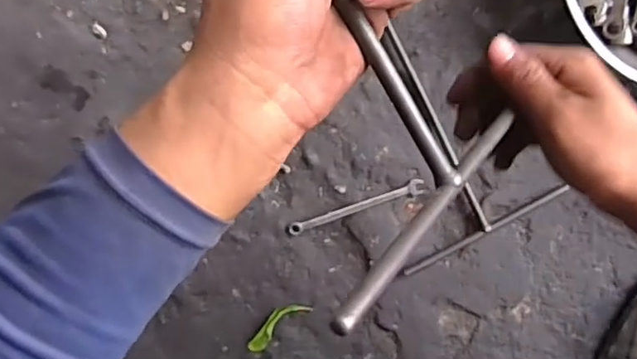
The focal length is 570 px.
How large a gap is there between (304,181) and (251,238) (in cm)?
8.1

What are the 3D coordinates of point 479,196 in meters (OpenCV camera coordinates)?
(0.172, 0.018, 0.597)

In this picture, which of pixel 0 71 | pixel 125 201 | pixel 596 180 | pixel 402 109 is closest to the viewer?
pixel 125 201

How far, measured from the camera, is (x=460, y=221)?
23.54 inches

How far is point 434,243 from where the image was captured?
0.605 meters

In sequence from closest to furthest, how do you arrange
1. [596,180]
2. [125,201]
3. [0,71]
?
[125,201] < [596,180] < [0,71]

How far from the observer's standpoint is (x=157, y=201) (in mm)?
228

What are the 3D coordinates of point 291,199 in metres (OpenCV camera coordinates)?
(-0.026, 0.021, 0.599)

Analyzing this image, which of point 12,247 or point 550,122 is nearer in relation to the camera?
point 12,247

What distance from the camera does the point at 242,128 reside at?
22.6cm

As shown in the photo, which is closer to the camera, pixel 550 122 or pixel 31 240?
pixel 31 240

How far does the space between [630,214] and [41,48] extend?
1.749ft

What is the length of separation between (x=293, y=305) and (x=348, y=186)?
138 mm

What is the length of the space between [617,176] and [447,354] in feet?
1.238

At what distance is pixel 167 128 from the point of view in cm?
22.6

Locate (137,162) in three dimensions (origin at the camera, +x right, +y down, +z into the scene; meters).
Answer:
(-0.071, -0.007, 0.228)

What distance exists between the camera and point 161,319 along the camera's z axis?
23.54 inches

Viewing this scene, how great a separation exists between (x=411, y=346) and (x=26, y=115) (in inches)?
17.94

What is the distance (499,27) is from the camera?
1.928 ft

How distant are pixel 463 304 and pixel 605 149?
1.162 ft

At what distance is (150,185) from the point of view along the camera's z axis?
0.745ft

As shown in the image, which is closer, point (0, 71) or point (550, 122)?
point (550, 122)

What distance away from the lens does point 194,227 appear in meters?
0.241
